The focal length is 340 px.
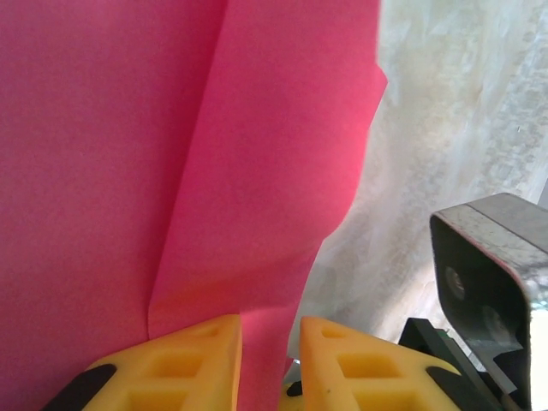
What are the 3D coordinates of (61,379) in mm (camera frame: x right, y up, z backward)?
(-39, -32, -62)

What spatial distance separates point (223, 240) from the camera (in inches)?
3.06

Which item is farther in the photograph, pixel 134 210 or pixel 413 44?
pixel 413 44

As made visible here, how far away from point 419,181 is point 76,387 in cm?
14.4

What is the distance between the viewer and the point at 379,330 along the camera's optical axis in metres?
0.180

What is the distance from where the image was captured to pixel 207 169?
0.230 feet

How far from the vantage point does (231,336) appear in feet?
0.252

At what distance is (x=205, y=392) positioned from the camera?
2.18 inches

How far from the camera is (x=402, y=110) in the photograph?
119 millimetres

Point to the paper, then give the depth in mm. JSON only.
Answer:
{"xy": [171, 154], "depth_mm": 63}

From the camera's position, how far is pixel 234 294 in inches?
3.38

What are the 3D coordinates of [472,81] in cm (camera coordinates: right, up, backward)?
(9.6, 5.9, -15.7)

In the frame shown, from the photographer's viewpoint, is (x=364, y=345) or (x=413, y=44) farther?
(x=413, y=44)

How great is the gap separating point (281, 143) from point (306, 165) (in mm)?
11

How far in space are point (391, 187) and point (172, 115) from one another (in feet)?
0.324

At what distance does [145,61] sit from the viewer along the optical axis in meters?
0.054

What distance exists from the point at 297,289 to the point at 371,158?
0.167ft

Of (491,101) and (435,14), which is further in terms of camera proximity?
(491,101)
